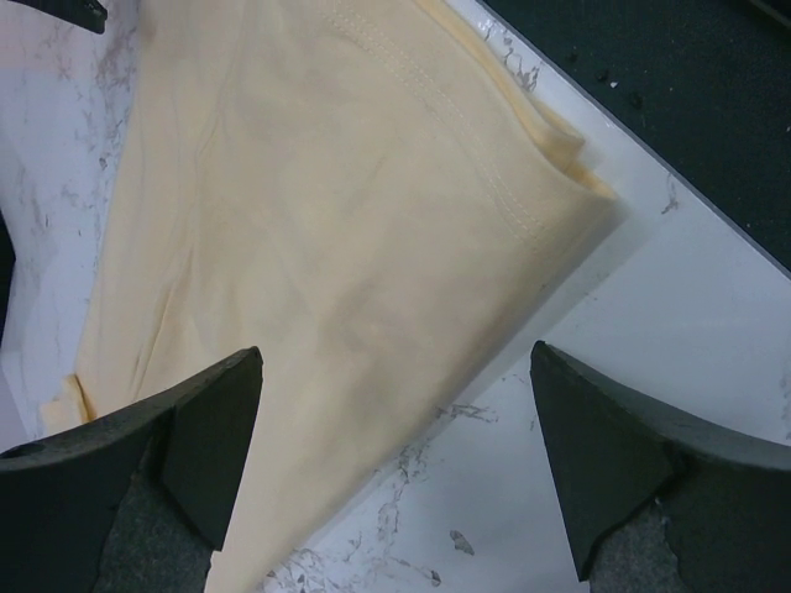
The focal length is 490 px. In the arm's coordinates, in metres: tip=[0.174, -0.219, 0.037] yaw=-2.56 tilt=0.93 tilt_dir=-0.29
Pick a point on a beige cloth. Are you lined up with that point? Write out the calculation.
Beige cloth: at (347, 198)
Going straight down, the gripper lands at: (446, 339)
Error right in the image ≈ -0.045 m
Error up in the image ≈ 0.048 m
Image right, in the arm's axes = (cos(yaw), sin(yaw)) = (cos(-2.56), sin(-2.56)) = (-0.836, -0.549)
Image up, in the arm's axes = (-sin(yaw), cos(yaw)) = (0.549, -0.836)
Move = error right × image right + error up × image up = -0.045 × (-0.836, -0.549) + 0.048 × (0.549, -0.836) = (0.064, -0.015) m
Target = tip + move = (0.174, -0.219) + (0.064, -0.015) = (0.238, -0.234) m
Distance to move = √(0.064² + (-0.015)²) = 0.066 m
Lined up (within 0.02 m)? 0.066 ≥ 0.02, so no
